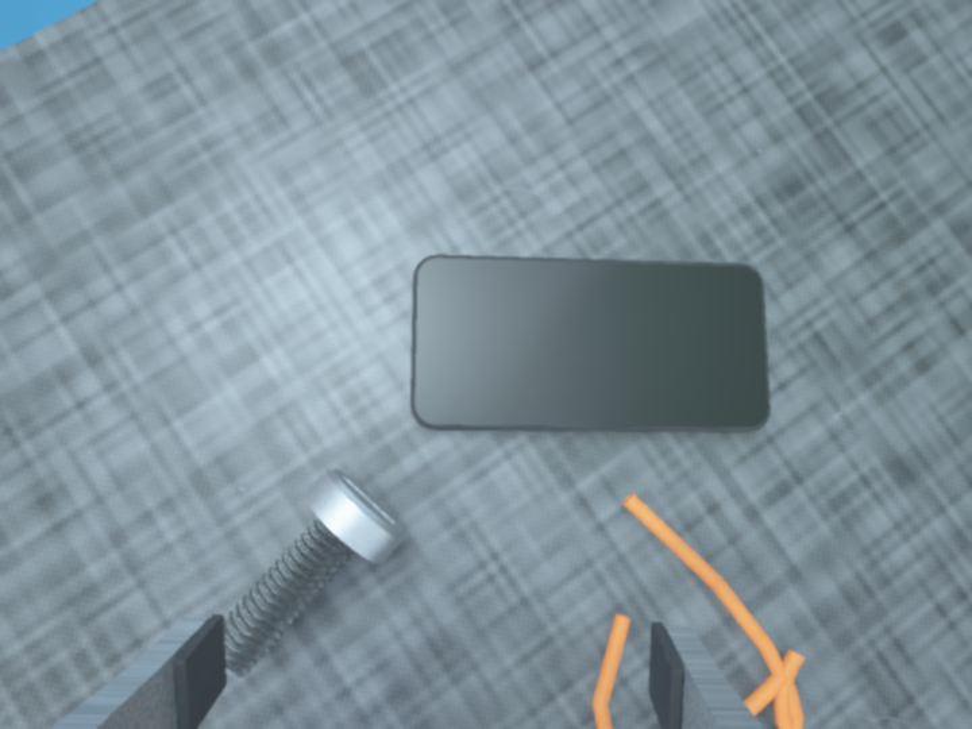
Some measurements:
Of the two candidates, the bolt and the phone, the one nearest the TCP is the bolt.
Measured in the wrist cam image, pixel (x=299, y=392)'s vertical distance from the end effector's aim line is 1.8 cm up.
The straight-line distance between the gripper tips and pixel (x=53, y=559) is 20.4 cm.
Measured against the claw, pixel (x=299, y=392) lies left.
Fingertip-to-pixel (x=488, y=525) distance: 14.5 cm.
